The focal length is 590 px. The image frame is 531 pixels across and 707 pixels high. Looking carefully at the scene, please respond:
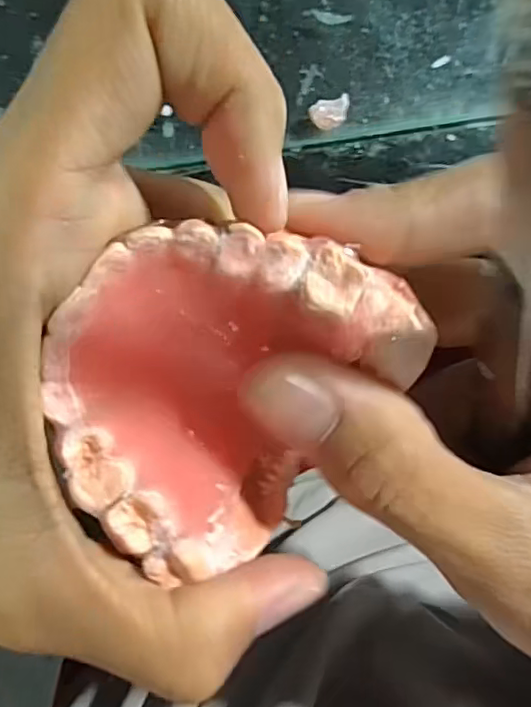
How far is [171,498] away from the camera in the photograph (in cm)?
9.7

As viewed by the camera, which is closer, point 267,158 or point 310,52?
point 267,158

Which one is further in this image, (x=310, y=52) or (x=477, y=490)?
(x=310, y=52)

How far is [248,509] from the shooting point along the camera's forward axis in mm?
109

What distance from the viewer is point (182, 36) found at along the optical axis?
0.254 ft

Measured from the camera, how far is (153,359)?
0.101 meters

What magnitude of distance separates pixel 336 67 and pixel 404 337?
0.089 metres

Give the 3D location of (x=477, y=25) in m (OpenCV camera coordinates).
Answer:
(0.051, -0.080, 0.152)

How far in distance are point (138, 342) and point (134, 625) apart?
0.149 feet

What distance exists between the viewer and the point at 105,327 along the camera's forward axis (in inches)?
3.68

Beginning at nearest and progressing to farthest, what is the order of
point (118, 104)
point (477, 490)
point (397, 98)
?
1. point (118, 104)
2. point (477, 490)
3. point (397, 98)

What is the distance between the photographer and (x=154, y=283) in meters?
0.093

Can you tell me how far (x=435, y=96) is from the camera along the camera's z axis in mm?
153

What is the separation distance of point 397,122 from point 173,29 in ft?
0.298

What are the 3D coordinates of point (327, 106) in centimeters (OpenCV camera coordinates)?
(1.5, -6.0, 14.9)

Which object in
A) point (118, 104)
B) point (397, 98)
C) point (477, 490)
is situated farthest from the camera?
point (397, 98)

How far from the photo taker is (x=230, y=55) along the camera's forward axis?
0.080 metres

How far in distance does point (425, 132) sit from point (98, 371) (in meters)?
0.107

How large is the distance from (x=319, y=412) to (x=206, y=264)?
30mm

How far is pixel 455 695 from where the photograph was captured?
0.601ft

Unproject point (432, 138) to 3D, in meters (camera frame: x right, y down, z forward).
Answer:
(0.041, -0.054, 0.153)

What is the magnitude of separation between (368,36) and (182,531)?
130mm
